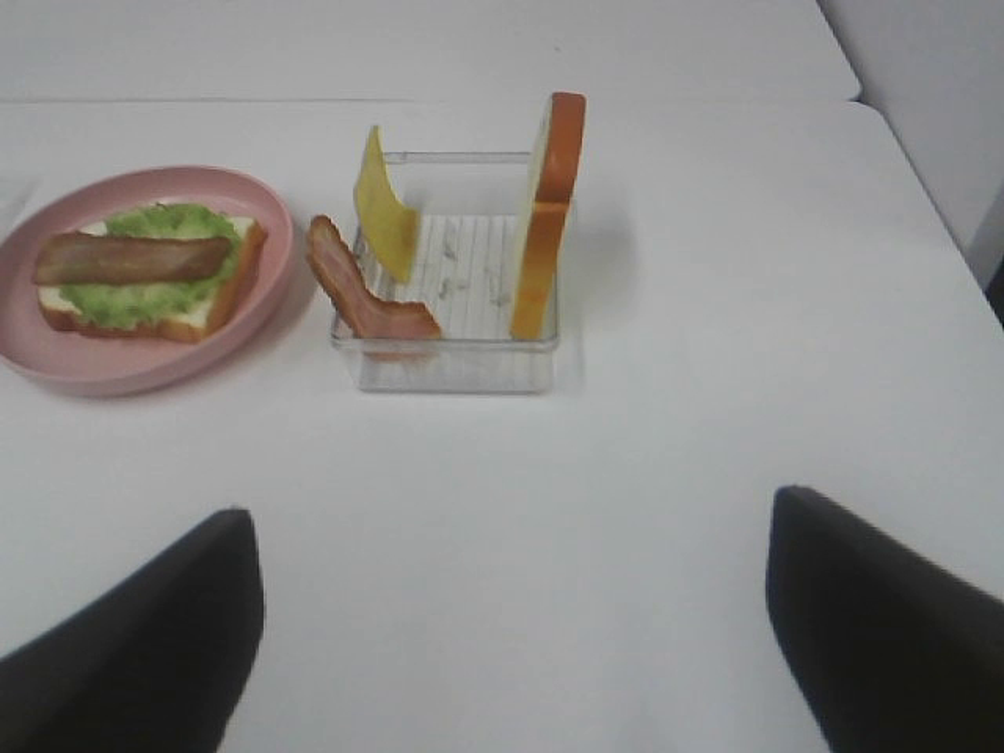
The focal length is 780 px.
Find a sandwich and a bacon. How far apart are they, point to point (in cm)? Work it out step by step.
Sandwich: pixel (162, 270), depth ≈ 51.6 cm
Bacon: pixel (374, 317), depth ≈ 46.6 cm
Difference across the image ≈ 14.9 cm
Depth difference = 51.6 - 46.6 = 5.0 cm
Straight-line distance = √(difference across the image² + depth difference²) = √(14.9² + 5.0²) = 15.7 cm
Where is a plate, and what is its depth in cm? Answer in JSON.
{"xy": [68, 361], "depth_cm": 50.0}
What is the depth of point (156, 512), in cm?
43.1
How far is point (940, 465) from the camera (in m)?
0.431
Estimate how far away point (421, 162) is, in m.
0.568
